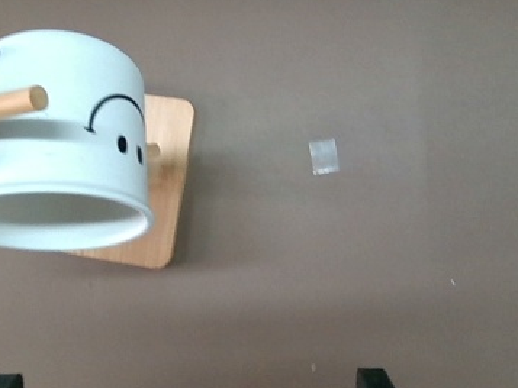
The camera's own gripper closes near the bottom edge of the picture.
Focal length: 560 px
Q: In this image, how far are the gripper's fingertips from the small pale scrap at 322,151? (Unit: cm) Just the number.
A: 38.3
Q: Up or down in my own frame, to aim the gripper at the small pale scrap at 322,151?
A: up
